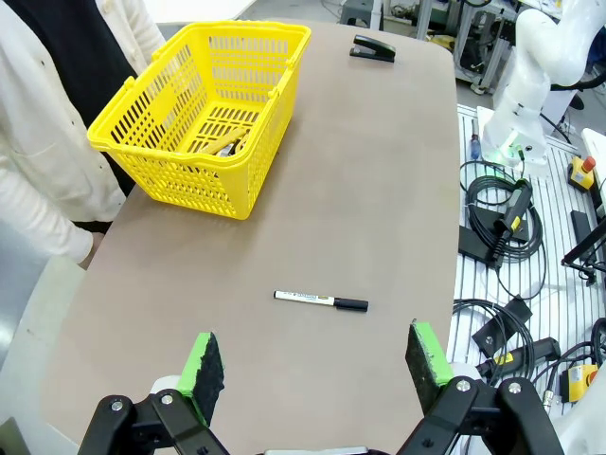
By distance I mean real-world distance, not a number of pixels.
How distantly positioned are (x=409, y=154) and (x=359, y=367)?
0.411 meters

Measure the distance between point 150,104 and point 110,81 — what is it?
11.2cm

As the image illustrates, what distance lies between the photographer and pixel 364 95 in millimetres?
730

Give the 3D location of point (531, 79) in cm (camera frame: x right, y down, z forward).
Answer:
(55.6, -36.3, 63.8)

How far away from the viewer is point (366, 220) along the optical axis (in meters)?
0.562

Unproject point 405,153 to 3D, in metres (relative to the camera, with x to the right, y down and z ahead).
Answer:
(0.204, -0.150, 0.640)

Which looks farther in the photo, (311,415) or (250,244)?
(250,244)

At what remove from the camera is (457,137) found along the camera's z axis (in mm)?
665

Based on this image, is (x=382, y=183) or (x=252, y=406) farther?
(x=382, y=183)

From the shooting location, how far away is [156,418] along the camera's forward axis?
0.085 metres

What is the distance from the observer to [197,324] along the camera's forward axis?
475 millimetres

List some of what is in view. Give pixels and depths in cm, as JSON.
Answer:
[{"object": "basket floor", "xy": [213, 115], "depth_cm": 69.0}]

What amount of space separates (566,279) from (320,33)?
36.80 inches

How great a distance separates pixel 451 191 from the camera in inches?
23.38

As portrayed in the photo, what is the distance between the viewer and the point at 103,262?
1.713ft

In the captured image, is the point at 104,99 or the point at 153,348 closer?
the point at 153,348

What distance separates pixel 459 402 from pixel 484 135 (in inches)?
37.74

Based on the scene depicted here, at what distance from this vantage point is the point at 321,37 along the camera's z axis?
870mm
